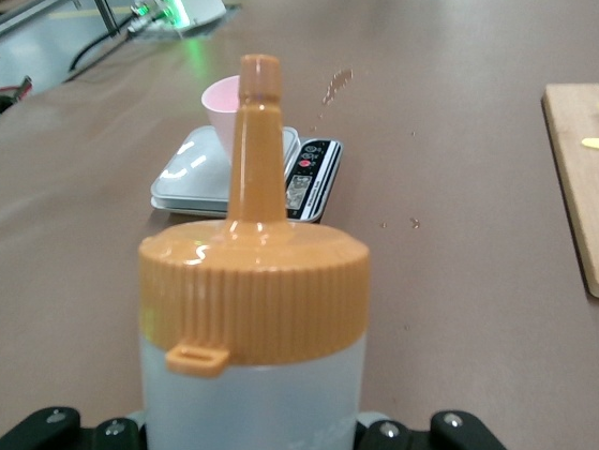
### please estimate depth for pixel [115, 354]
Roughly is fine. Reply in plain English.
Relative to the camera, pixel [115, 354] sits at a depth of 36 cm.

### For this photo, is pixel [178, 349] or pixel [169, 84] closer to the camera? Reply in plain English.
Checking pixel [178, 349] against pixel [169, 84], the one with less depth is pixel [178, 349].

### camera to the sauce at [253, 333] distance pls
Roughly is fine. Reply in plain English.
Judging by eye, the sauce at [253, 333] is 7 cm from the camera.

### Which sits further from the lens, pixel [177, 268] or pixel [28, 211]? Reply in plain English.
Of pixel [28, 211] and pixel [177, 268], the one farther from the camera is pixel [28, 211].

### What's the distance between pixel [28, 211] and pixel [178, 349]? Roughly is fine. Reply in plain English.
Taking depth into account, pixel [28, 211] and pixel [178, 349] are 57 cm apart.

### Now find how far pixel [177, 268] is from the sauce at [253, 333]. Roughly is fine. Reply in plain English.
The distance of the sauce at [253, 333] from pixel [177, 268] is about 2 cm.

